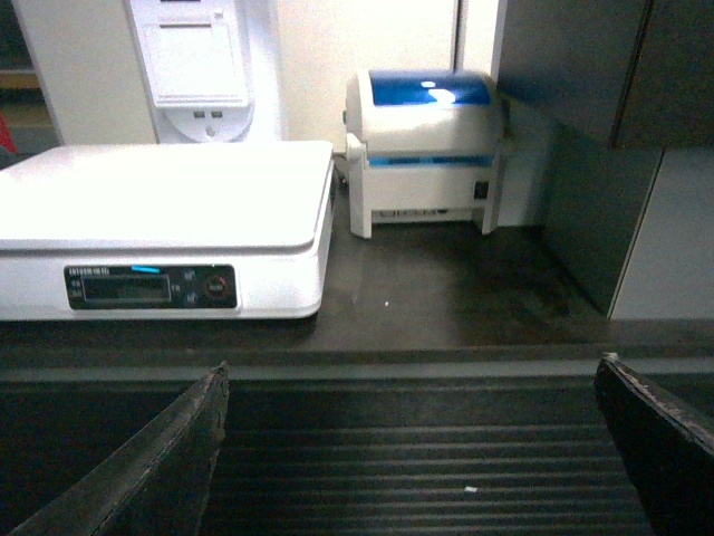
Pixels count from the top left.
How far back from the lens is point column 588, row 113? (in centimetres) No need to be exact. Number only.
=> 28
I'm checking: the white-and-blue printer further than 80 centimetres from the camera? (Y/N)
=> N
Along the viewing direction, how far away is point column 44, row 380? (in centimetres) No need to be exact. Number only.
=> 36
